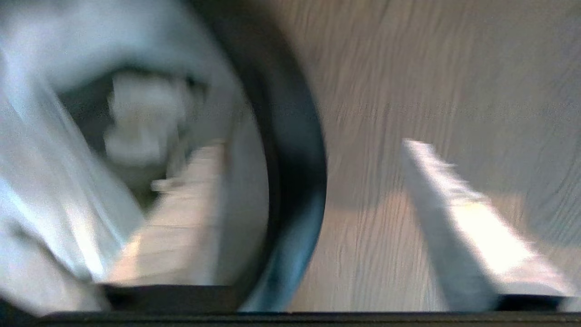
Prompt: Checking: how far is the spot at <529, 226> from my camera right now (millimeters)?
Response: 483

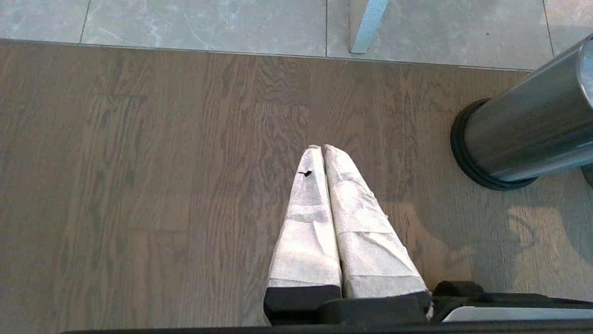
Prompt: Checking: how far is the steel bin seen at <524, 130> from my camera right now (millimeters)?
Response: 537

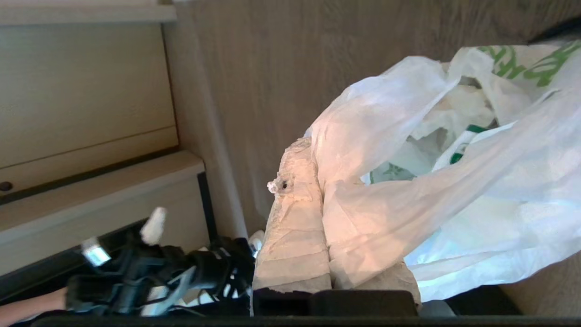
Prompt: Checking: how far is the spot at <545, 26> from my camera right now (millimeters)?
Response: 496

